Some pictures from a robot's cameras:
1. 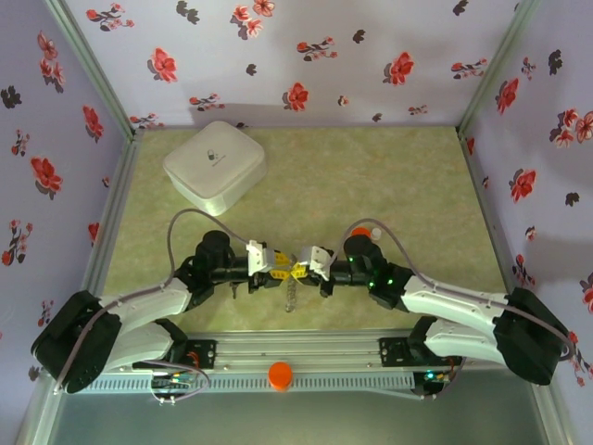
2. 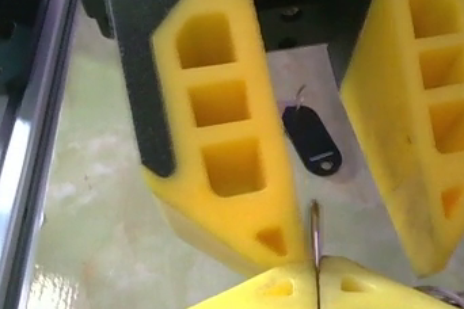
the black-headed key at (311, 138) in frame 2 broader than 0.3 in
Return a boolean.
true
